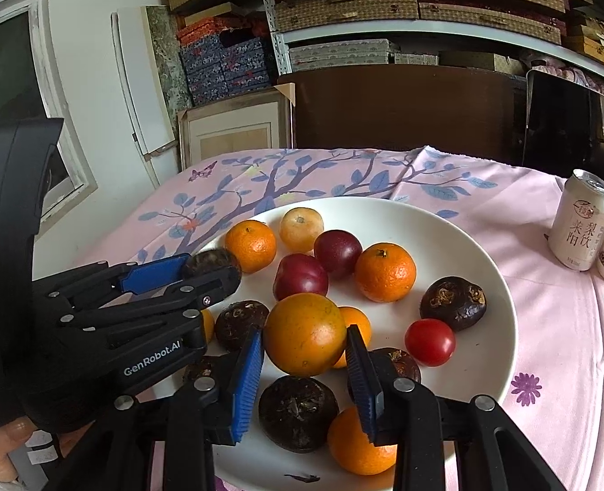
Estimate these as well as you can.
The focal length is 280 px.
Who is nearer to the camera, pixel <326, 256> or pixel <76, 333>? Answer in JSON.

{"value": "pixel <76, 333>"}

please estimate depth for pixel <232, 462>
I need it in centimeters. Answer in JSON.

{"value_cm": 10.3}

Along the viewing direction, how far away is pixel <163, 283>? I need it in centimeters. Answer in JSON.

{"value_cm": 17.3}

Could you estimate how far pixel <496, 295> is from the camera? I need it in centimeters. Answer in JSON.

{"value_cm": 15.3}

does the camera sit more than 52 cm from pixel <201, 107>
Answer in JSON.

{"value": true}

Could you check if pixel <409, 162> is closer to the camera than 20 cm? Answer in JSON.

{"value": false}

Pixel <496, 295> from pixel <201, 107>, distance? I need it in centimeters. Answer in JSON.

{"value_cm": 138.4}

